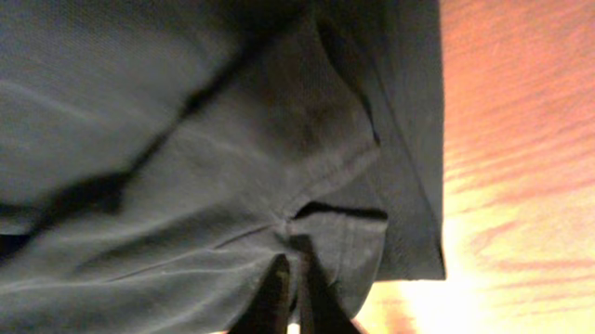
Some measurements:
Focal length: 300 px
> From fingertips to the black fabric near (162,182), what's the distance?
0.079 m
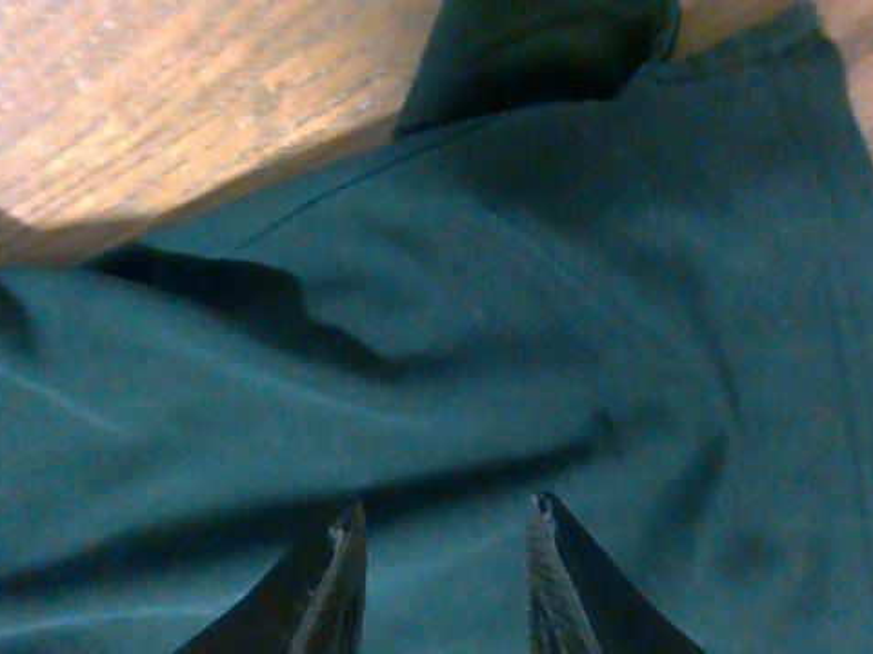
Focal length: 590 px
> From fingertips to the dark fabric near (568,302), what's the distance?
0.095 m
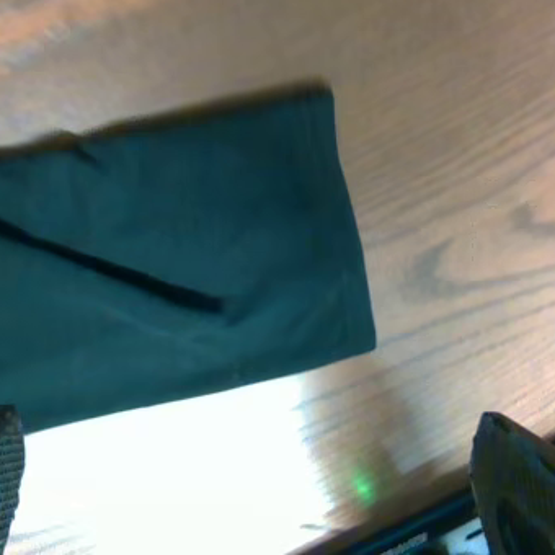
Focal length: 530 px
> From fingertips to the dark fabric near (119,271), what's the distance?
0.203 m
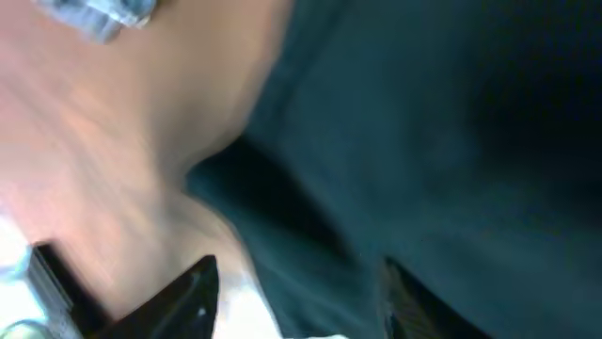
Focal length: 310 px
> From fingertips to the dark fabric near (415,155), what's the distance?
0.101 m
